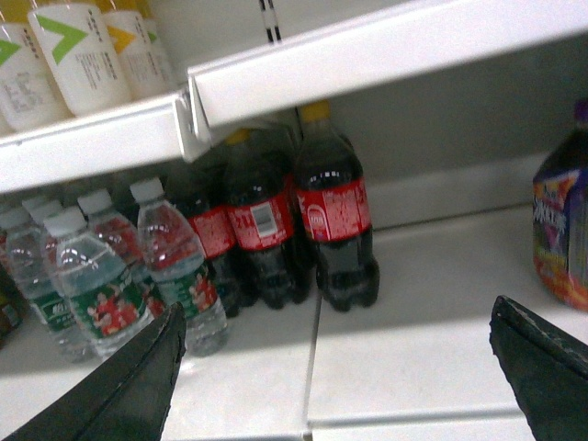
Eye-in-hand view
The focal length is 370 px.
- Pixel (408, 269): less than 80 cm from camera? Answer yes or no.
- Yes
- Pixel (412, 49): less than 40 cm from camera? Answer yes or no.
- Yes
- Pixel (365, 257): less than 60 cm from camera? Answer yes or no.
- Yes
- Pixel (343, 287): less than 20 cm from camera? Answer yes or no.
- No
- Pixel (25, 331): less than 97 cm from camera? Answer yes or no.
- Yes
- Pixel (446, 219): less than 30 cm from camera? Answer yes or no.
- No
